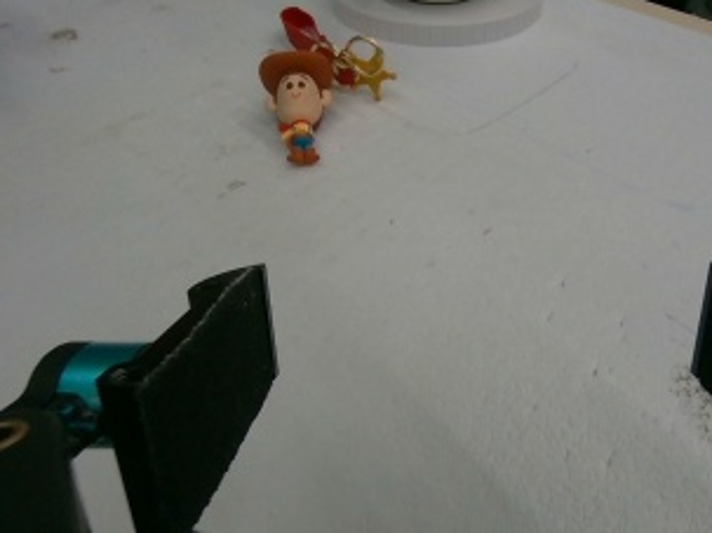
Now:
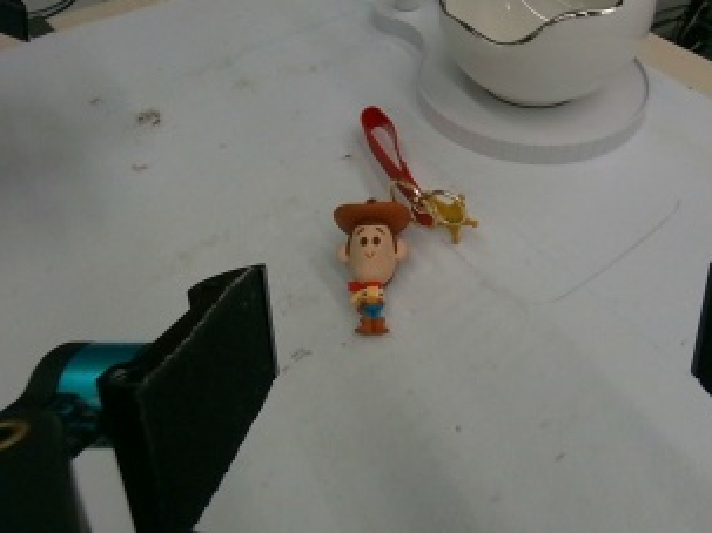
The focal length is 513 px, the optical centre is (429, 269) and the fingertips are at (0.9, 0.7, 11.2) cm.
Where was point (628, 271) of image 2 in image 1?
[537, 108]
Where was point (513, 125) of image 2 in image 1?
[422, 15]
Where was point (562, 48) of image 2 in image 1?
out of view
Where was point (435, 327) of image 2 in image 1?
[364, 156]
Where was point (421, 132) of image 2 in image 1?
[337, 29]
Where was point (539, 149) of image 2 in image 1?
[448, 29]
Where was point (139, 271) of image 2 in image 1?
[65, 141]
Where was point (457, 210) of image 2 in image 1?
[376, 64]
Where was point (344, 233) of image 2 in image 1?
[270, 94]
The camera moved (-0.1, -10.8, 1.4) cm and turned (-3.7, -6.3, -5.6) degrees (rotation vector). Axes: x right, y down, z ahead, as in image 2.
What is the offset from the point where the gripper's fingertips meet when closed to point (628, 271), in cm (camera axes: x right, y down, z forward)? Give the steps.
In image 1: (537, 108)
Lens distortion: small
Corrected for the turn = (537, 108) rotated by (3.7, 6.3, 5.6) degrees = (619, 80)
Parallax in y = 80 - 271 = -191 px
Pixels from centre = 80 - 269 = -189 px
Depth = (focal length × move down - pixels from centre × move ahead) / parallax = (513 × (-10.8) - (-189) × 1.4) / (-191) = (-5540.4 - (-264.6)) / (-191) = -5275.8 / (-191) = 27.6 cm
Right of the camera = (x - centre x) × depth / focal length = (628 - 429) × 27.6 / 513 = 10.7 cm
Down from the camera = (y - centre y) × depth / focal length = (271 - 269) × 27.6 / 513 = 0.1 cm
From the fingertips = (right, down, depth) - fingertips = (10.7, 0.1, 27.6) - (0.9, 0.7, 11.2) = (9.8, -0.6, 16.4) cm
Between the fingers? no
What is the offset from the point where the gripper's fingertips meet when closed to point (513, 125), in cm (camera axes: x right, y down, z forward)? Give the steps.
In image 1: (422, 15)
Lens distortion: small
Corrected for the turn = (422, 15) rotated by (3.7, 6.3, 5.6) degrees = (507, -26)
Parallax in y = -26 - 125 = -151 px
Pixels from centre = -26 - 269 = -295 px
Depth = (focal length × move down - pixels from centre × move ahead) / parallax = (513 × (-10.8) - (-295) × 1.4) / (-151) = (-5540.4 - (-413)) / (-151) = -5127.4 / (-151) = 34.0 cm
Right of the camera = (x - centre x) × depth / focal length = (513 - 429) × 34.0 / 513 = 5.6 cm
Down from the camera = (y - centre y) × depth / focal length = (125 - 269) × 34.0 / 513 = -9.5 cm
From the fingertips = (right, down, depth) - fingertips = (5.6, -9.5, 34.0) - (0.9, 0.7, 11.2) = (4.7, -10.2, 22.8) cm
Between the fingers? no
